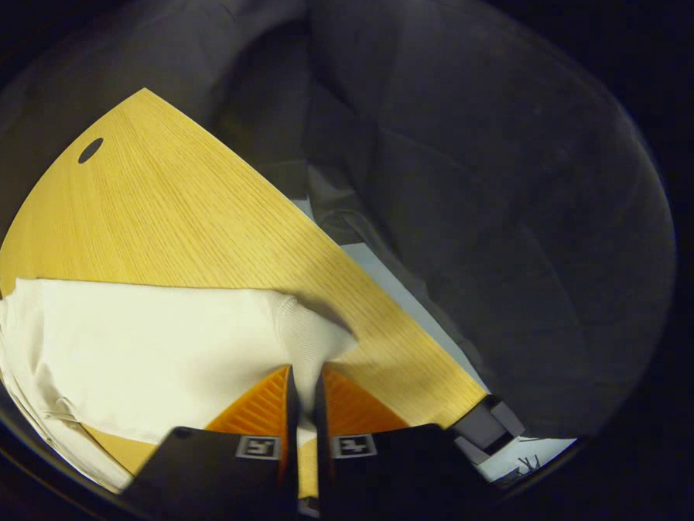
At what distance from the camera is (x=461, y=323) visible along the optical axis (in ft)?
2.155

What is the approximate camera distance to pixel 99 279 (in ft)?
0.422

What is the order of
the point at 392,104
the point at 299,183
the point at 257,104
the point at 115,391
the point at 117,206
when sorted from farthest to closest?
the point at 299,183, the point at 257,104, the point at 392,104, the point at 117,206, the point at 115,391

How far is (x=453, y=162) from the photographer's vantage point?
36.9 cm

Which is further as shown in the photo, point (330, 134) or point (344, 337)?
point (330, 134)

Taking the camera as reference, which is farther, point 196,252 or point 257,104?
point 257,104

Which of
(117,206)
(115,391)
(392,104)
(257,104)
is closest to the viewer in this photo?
(115,391)

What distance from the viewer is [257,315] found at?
13.7 cm

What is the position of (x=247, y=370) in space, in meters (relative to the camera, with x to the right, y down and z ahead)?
(-0.058, 0.076, 0.127)

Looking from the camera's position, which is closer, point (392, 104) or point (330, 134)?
point (392, 104)

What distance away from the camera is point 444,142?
351 mm

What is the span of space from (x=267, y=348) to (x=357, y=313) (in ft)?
0.192

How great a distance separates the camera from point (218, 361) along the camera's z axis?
4.95 inches

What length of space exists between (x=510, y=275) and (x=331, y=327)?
0.441m

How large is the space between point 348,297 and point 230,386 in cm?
9.7

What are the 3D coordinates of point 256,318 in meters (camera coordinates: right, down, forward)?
(-0.053, 0.039, 0.136)

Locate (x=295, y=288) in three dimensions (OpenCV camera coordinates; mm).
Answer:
(-30, 19, 142)

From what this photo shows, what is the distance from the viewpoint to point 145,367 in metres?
0.115

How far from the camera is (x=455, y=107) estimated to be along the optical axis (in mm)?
280

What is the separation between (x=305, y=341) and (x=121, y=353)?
0.146m

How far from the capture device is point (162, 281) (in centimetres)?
13.5

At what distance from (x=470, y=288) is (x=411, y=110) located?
17.78 inches

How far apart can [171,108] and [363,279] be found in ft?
1.033
